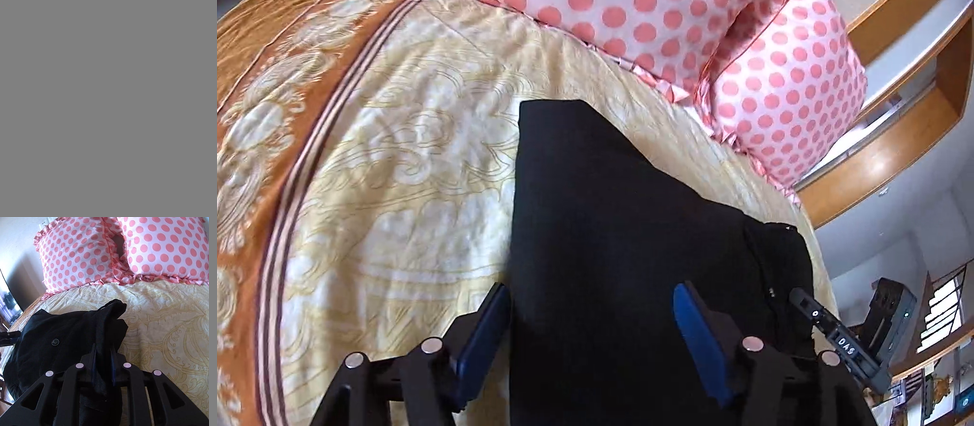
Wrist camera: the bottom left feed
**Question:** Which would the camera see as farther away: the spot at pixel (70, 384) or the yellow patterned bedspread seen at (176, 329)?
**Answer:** It's the yellow patterned bedspread seen at (176, 329).

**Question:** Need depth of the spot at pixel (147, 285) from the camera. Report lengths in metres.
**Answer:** About 0.27 m from the camera.

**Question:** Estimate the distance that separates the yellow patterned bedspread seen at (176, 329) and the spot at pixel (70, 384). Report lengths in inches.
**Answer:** Close to 7 in.

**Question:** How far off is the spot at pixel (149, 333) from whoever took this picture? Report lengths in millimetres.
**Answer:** I'd estimate 152 mm.

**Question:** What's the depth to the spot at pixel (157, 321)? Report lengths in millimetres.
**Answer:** The camera is 164 mm from the spot at pixel (157, 321).

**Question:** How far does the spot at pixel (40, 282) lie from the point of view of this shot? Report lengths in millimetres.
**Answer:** Its depth is about 721 mm.

